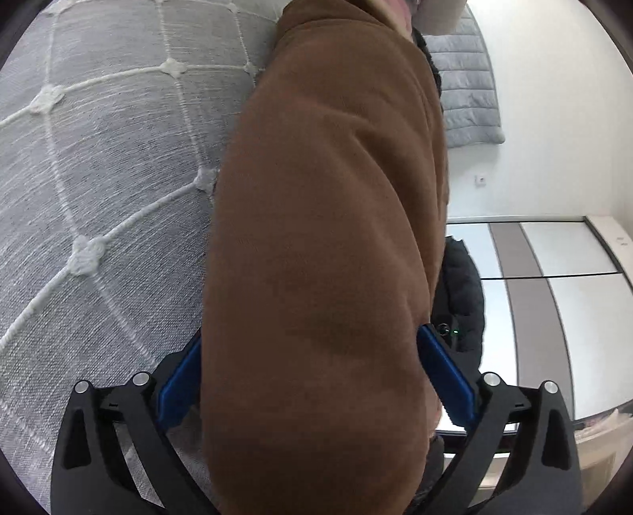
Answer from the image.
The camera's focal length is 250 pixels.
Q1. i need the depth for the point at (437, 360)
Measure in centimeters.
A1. 8.6 centimeters.

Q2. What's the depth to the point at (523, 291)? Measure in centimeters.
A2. 103.8 centimeters.

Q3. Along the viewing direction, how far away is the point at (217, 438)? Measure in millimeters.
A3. 74 millimeters.

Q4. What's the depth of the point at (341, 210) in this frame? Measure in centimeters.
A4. 9.3 centimeters.

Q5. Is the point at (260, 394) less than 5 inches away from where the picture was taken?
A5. Yes.

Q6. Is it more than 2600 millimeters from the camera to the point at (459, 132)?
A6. No.

